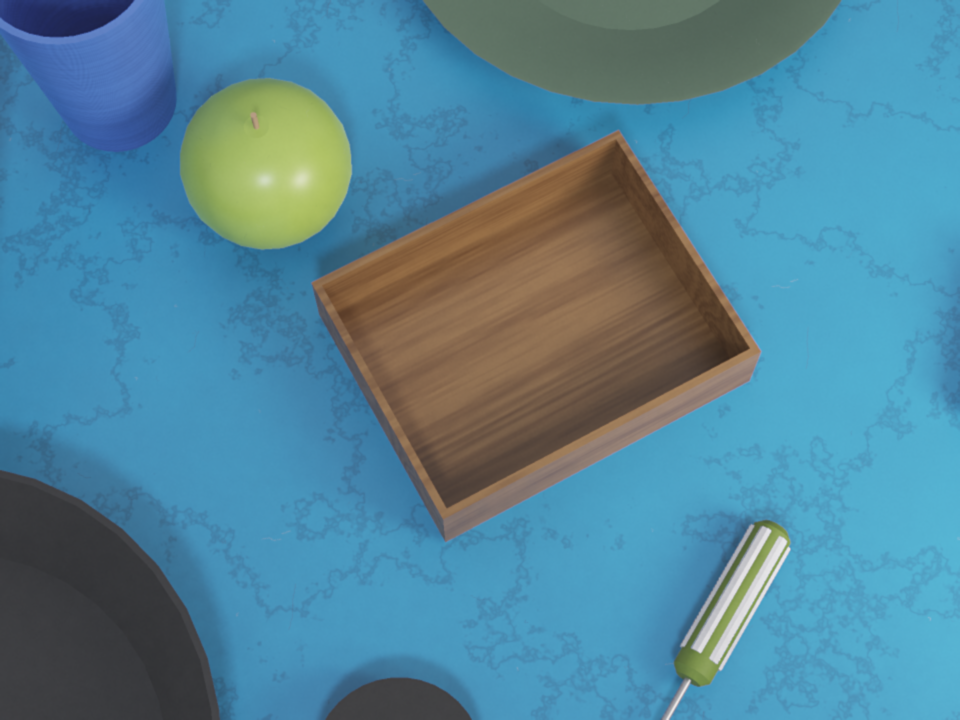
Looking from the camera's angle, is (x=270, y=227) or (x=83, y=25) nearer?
(x=270, y=227)

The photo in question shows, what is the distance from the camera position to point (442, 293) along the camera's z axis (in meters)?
0.779

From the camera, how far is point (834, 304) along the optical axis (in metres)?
0.779

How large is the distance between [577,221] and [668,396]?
0.105 meters

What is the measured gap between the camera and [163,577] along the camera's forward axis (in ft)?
2.270

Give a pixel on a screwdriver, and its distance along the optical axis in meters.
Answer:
[729, 607], 0.714 meters

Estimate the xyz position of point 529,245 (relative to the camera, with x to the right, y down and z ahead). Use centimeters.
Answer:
(2.2, -5.1, 78.6)

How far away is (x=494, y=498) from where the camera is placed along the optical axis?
721 millimetres

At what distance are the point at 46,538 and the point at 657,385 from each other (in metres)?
0.262

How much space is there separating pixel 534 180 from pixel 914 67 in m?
0.195

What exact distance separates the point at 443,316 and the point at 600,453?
9.3 centimetres

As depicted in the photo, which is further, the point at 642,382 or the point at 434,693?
the point at 642,382

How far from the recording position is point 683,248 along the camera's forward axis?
2.470 ft

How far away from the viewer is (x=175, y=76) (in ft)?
2.692

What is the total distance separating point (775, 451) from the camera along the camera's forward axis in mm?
756

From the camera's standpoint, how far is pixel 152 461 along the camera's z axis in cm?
75.6

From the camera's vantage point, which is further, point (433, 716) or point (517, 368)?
point (517, 368)

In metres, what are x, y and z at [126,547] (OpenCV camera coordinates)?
(-0.138, 0.073, 0.698)
